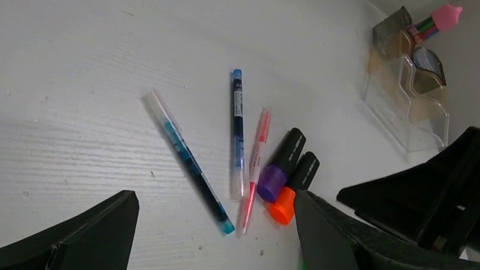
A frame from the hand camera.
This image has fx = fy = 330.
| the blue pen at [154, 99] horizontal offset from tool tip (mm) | left 57 |
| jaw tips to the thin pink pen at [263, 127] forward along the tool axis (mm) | 173 |
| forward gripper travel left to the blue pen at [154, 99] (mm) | 135 |
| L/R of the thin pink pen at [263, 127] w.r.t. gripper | right |
